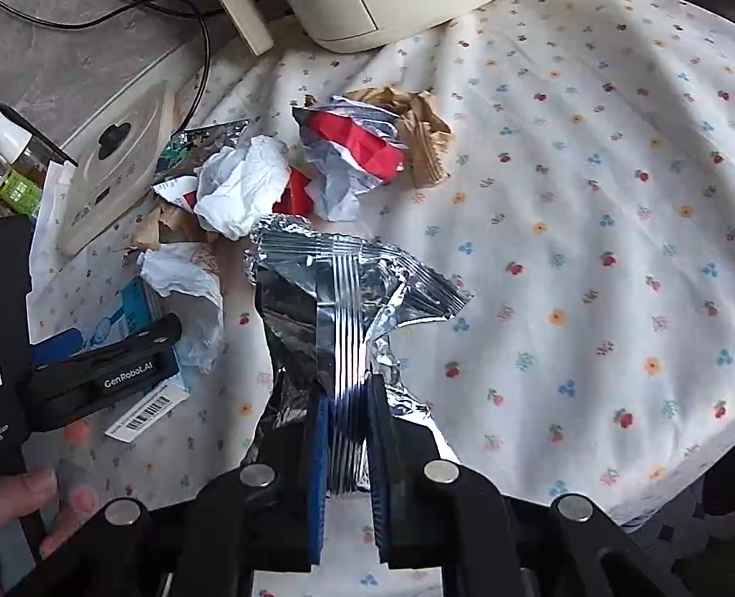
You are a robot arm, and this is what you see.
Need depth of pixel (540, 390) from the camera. 173 millimetres from the camera.
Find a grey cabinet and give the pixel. I can't spot any grey cabinet.
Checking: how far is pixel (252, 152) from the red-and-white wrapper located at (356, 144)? Around 73 millimetres, point to point.
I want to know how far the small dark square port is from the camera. I can't tell, because I don't see any small dark square port.
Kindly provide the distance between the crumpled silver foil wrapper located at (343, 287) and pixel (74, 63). 565 millimetres
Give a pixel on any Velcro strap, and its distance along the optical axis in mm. I can't tell, because I don't see any Velcro strap.
